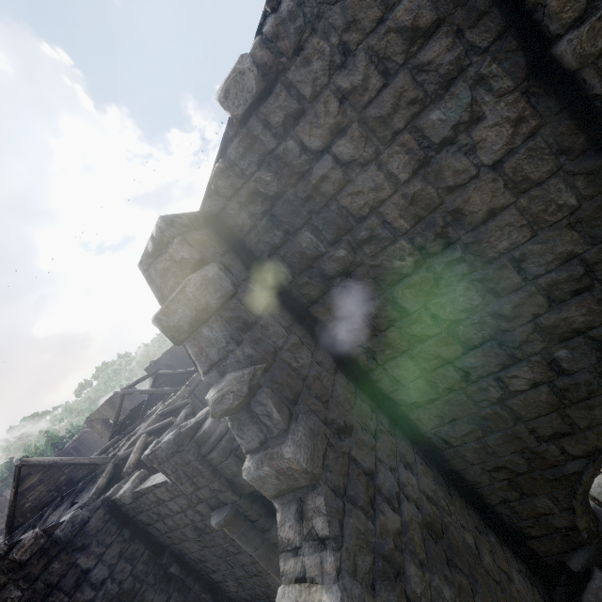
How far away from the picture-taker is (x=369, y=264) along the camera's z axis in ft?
13.4

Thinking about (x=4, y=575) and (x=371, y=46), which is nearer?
(x=371, y=46)

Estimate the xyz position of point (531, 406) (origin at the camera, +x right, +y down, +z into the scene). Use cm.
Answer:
(331, 151, 431)

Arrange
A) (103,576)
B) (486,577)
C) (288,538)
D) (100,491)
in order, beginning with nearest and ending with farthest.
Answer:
1. (288,538)
2. (486,577)
3. (103,576)
4. (100,491)

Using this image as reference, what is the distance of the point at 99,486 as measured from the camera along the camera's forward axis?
50.5ft

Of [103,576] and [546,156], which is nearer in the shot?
[546,156]

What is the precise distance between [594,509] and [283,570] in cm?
583

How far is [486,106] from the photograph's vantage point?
3.13 metres

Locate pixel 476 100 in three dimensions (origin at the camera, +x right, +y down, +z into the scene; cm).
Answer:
(182, -209, 313)

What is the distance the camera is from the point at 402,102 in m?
3.29

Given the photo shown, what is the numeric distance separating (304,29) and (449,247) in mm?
2951

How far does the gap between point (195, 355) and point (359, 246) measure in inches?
99.0

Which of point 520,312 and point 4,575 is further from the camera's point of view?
point 4,575

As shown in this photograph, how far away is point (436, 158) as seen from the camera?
3.41 m

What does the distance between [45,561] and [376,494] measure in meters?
9.35

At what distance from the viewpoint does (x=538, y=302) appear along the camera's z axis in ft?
12.3

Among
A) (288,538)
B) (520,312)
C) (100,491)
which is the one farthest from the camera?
(100,491)

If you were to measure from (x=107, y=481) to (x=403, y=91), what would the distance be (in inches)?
816

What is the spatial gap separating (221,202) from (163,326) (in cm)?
191

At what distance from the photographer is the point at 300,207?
13.2ft

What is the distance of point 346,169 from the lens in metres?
3.70

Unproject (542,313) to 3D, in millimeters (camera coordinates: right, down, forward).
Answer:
(3029, 159, 3779)

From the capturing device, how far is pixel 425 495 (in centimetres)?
430
